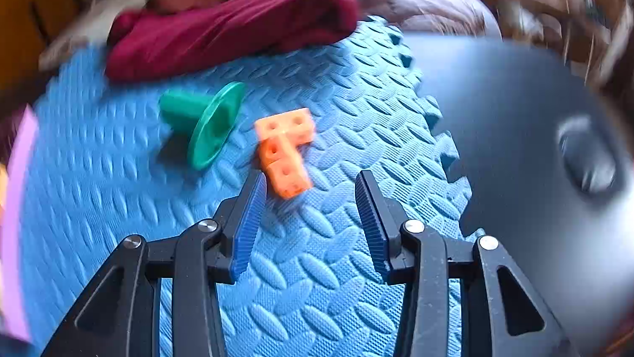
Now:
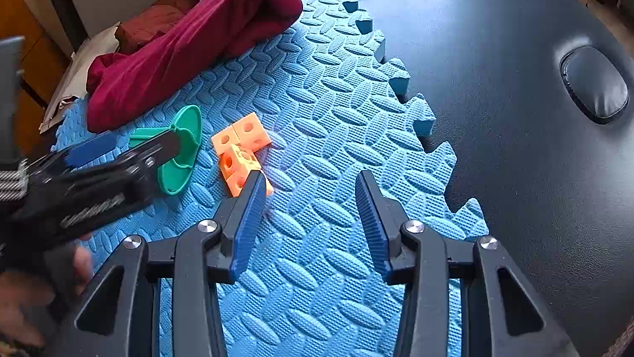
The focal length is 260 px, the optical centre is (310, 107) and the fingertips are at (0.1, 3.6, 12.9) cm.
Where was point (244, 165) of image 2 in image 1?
[289, 156]
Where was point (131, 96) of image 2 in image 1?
[162, 57]
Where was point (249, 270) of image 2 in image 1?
[268, 261]
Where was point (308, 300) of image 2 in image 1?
[327, 298]
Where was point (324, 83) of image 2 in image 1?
[367, 101]
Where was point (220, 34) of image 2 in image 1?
[280, 26]
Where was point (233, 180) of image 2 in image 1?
[276, 168]
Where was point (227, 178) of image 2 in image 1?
[268, 164]
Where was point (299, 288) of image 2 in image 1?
[319, 286]
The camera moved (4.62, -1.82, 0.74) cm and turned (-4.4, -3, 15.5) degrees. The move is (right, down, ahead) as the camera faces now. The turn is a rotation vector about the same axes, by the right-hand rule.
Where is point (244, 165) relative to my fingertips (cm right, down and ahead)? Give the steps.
Match in image 1: (289, 156)
Lens distortion: small
Without the rotation = (289, 156) rotated by (4.4, 3, -15.5) degrees = (314, 138)
Parallax in x = 314 - 244 = 70 px
Pixels from centre = 314 - 310 = 4 px
Depth = (focal length * move right - pixels from centre * move ahead) / parallax = (260 * 4.62 - 4 * 0.74) / 70 = (1201.2 - 2.96) / 70 = 1198.24 / 70 = 17.1 cm
Right of the camera: about -4.5 cm
Down from the camera: about 4.0 cm
Offset = (right, down, depth) - fingertips = (-4.5, 4.0, 17.1) - (0.1, 3.6, 12.9) = (-4.6, 0.4, 4.2) cm
Between the fingers? no
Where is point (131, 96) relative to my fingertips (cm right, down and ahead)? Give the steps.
Match in image 1: (162, 57)
Lens distortion: too large to triangulate
Estimated depth: about 25.0 cm
Right of the camera: about -20.8 cm
Down from the camera: about -1.3 cm
Offset = (right, down, depth) - fingertips = (-20.8, -1.3, 25.0) - (0.1, 3.6, 12.9) = (-20.9, -4.9, 12.1) cm
Between the fingers? no
